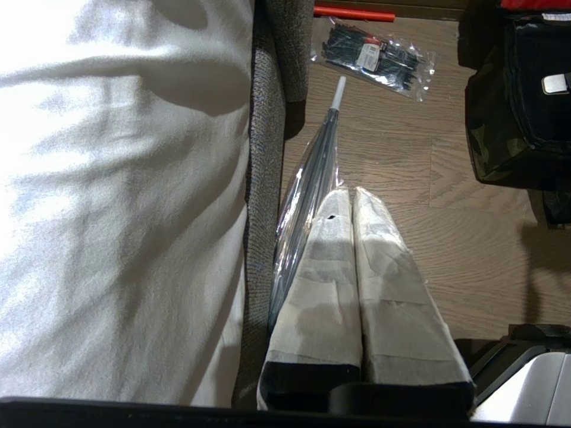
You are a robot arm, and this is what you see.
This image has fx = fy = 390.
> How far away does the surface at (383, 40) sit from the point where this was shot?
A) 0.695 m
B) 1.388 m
A) 0.695 m
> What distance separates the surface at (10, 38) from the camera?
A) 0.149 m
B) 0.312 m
A) 0.149 m
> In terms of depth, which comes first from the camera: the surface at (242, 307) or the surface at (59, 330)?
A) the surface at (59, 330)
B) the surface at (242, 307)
A) the surface at (59, 330)
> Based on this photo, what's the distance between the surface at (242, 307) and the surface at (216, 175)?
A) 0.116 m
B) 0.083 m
A) 0.116 m
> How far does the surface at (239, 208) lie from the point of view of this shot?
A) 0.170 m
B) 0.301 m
B) 0.301 m
